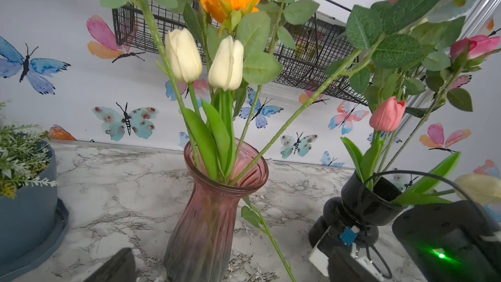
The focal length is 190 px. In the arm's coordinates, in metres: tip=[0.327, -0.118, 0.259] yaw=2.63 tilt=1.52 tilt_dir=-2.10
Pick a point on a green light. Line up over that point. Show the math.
Green light: pixel (441, 255)
Going straight down, the gripper lands: below the image
Error right in the image: about 0.177 m
Error up in the image: about 0.035 m
Image right, in the arm's axes = (cos(yaw), sin(yaw)) = (cos(2.63), sin(2.63)) = (-0.872, 0.490)
Image up, in the arm's axes = (-sin(yaw), cos(yaw)) = (-0.490, -0.872)
Move = error right * image right + error up * image up = 0.177 * (-0.872, 0.490) + 0.035 * (-0.490, -0.872) = (-0.171, 0.056) m
New position = tip + move = (0.327, -0.118) + (-0.171, 0.056) = (0.156, -0.062) m
Length of the move = sqrt((-0.171)^2 + 0.056^2) = 0.180 m
Lined up to begin with (within 0.02 m)? 0.180 >= 0.02, so no
